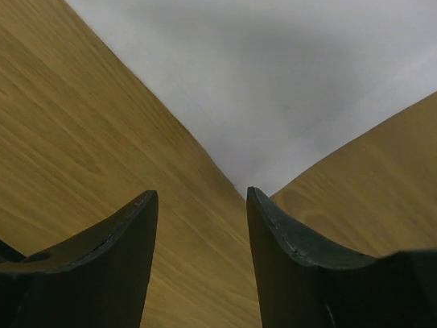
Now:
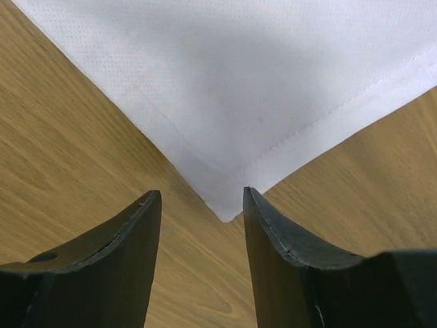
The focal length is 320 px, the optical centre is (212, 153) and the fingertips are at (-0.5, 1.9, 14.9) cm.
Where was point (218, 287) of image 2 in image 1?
[250, 275]
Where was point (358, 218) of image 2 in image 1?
[392, 212]
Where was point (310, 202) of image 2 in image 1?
[339, 192]
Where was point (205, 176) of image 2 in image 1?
[235, 163]
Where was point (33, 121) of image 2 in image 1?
[87, 111]
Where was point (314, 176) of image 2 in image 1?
[343, 166]
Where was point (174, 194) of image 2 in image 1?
[207, 179]
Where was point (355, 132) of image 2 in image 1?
[382, 121]
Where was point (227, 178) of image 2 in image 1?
[256, 164]
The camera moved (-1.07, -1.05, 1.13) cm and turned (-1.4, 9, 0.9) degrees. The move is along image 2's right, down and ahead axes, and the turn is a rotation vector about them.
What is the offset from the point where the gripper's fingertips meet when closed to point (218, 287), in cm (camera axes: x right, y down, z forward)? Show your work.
Match in image 1: (250, 275)
Lens distortion: small
With the camera's turn undone = (250, 275) rotated by (1.4, -9, -0.9) degrees = (201, 265)
Parallax in y = 265 − 287 = -22 px
Pixels from centre = 265 − 153 = 112 px
Depth = (focal length × move down − pixels from centre × move ahead) ÷ parallax = (320 × (-1.05) − 112 × 1.13) ÷ (-22) = (-336 − 126.56) ÷ (-22) = -462.56 ÷ (-22) = 21.0 cm
Right of the camera = (x − centre x) × depth ÷ focal length = (218 − 212) × 21.0 ÷ 320 = 0.4 cm
Down from the camera = (y − centre y) × depth ÷ focal length = (287 − 153) × 21.0 ÷ 320 = 8.8 cm
From the fingertips = (right, down, depth) − fingertips = (0.4, 8.8, 21.0) − (-0.5, 1.9, 14.9) = (0.9, 6.9, 6.1) cm
Would closing now pinch that exact spot? no
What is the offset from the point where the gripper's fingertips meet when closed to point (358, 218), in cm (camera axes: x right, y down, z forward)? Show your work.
Match in image 1: (392, 212)
Lens distortion: small
With the camera's turn undone = (392, 212) rotated by (1.4, -9, -0.9) degrees = (331, 198)
Parallax in x = 331 − 358 = -27 px
Pixels from centre = 331 − 212 = 119 px
Depth = (focal length × move right − pixels from centre × move ahead) ÷ parallax = (320 × (-1.07) − 119 × 1.13) ÷ (-27) = (-342.4 − 134.47) ÷ (-27) = -476.87 ÷ (-27) = 17.7 cm
Right of the camera = (x − centre x) × depth ÷ focal length = (358 − 212) × 17.7 ÷ 320 = 8.1 cm
Down from the camera = (y − centre y) × depth ÷ focal length = (218 − 153) × 17.7 ÷ 320 = 3.6 cm
From the fingertips = (right, down, depth) − fingertips = (8.1, 3.6, 17.7) − (-0.5, 1.9, 14.9) = (8.6, 1.7, 2.8) cm
Would closing now pinch that exact spot? no
